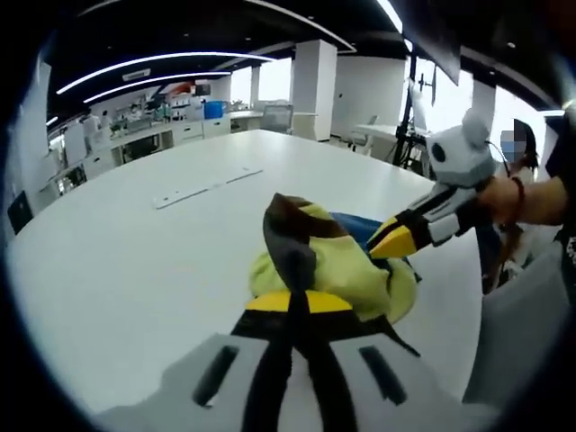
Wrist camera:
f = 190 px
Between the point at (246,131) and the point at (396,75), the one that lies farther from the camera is the point at (396,75).
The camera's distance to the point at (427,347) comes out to 5 inches.
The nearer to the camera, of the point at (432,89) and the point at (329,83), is the point at (432,89).
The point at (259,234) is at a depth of 11 inches.
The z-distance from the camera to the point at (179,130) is 69 inches.
